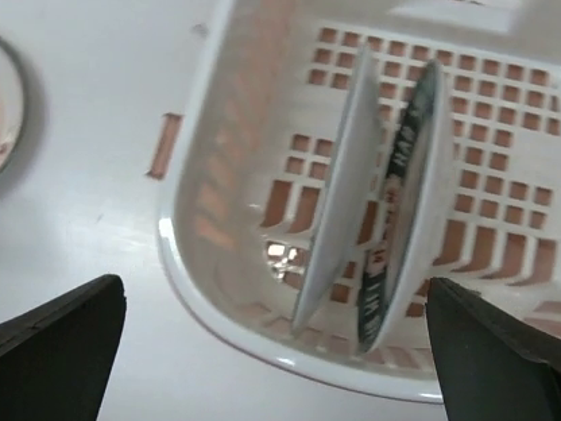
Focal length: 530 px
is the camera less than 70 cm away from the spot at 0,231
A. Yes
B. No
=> A.
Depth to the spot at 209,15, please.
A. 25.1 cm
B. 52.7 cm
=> B.
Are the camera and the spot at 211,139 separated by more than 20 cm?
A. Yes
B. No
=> A.
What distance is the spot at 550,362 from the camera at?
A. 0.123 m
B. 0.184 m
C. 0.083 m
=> C.
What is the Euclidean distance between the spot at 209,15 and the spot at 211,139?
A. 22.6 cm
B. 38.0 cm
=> A.
